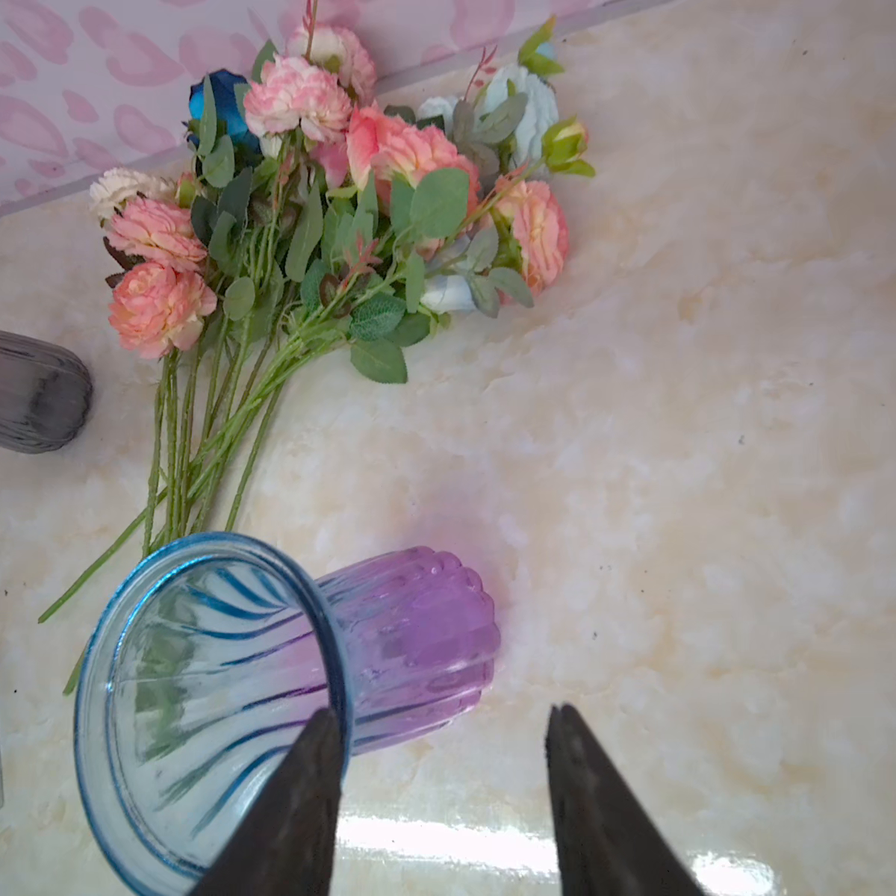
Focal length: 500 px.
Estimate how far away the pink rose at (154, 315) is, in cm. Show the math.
True size ~ 7.0 cm
Edge pixels: (135, 350), (180, 271)
Size in pixels = sqrt((180 - 135)**2 + (350 - 271)**2) = 91 px
Distance from the camera = focal length * true size / size in pixels = 500 * 7.0 / 91 = 38.5 cm
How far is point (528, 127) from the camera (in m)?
0.338
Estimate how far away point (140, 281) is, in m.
0.394
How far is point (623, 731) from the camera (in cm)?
30.6
